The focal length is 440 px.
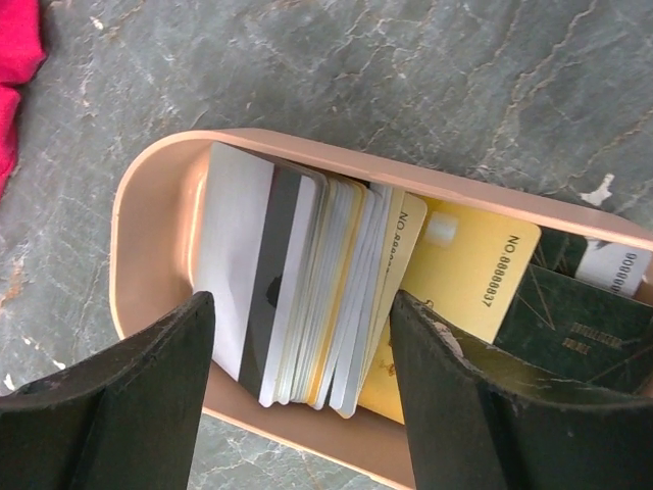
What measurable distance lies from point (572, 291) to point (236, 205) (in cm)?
11.5

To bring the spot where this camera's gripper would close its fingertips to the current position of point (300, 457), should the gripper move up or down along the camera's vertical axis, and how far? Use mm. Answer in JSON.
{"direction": "down", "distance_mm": 83}

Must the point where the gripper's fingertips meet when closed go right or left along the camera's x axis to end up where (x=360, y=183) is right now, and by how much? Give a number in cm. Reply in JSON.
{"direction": "right", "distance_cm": 1.9}

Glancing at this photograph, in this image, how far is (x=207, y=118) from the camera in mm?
175

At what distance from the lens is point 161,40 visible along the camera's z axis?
0.170 m

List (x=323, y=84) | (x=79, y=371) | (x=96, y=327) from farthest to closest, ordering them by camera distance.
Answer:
(x=96, y=327) > (x=323, y=84) > (x=79, y=371)

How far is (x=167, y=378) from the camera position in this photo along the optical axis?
96mm

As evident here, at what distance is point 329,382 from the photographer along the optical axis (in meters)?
0.156

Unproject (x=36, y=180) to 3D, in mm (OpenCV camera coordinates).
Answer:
(-141, -31, 206)

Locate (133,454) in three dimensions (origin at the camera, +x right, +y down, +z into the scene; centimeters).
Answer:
(-3.5, 3.8, 7.7)

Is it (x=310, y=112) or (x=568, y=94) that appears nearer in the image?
(x=568, y=94)

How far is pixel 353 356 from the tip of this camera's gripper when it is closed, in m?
0.026

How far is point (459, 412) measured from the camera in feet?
0.271

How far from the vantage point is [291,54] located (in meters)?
0.159

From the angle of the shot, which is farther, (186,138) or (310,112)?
(310,112)

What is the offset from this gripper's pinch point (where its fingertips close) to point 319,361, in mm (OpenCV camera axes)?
(7, 21, 4)

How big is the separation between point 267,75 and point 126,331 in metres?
0.109

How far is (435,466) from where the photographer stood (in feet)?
0.322

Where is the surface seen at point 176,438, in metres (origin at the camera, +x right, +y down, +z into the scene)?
(-0.036, 0.046, 0.102)

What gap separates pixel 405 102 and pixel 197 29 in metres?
0.084

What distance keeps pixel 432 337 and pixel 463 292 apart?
4.3 cm

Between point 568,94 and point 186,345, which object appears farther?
point 568,94

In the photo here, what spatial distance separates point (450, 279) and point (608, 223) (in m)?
0.045

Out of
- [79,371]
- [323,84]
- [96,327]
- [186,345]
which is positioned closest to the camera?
[79,371]

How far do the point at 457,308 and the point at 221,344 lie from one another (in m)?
0.085

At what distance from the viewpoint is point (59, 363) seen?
238 mm

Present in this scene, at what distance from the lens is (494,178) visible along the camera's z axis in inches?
6.06
